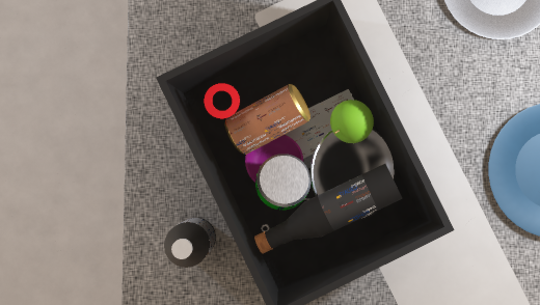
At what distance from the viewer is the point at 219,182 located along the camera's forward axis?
133.1 centimetres

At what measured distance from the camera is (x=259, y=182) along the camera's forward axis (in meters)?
1.30

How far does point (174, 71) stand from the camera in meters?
1.25

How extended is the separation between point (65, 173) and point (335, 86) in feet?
3.86

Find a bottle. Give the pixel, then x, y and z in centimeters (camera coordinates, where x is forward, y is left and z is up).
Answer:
(189,242), at (127.2, 12.1, -13.5)

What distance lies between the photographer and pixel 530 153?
1457mm

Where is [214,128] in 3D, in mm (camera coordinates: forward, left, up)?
(1469, 97, 43)

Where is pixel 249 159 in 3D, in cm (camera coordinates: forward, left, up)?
(135.8, 3.3, -1.1)

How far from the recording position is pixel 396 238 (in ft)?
4.48

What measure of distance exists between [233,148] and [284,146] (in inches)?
5.04

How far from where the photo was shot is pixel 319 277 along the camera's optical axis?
135.5cm

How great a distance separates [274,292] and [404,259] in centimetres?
25.4

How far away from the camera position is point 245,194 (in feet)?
4.81

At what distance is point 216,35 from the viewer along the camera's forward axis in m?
1.47

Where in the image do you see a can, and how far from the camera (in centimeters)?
(267, 119), 128.7 centimeters
